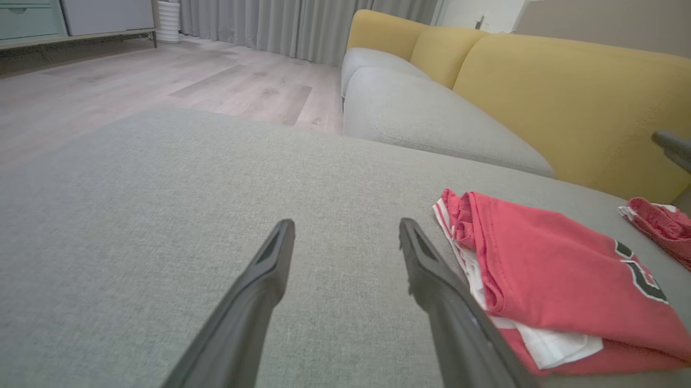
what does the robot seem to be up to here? folding or tidying clothes
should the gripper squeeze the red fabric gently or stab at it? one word gently
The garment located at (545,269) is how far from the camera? I'd estimate 21.4 cm.
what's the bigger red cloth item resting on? a grey fabric surface
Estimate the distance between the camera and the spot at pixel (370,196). That's 30.3 cm.
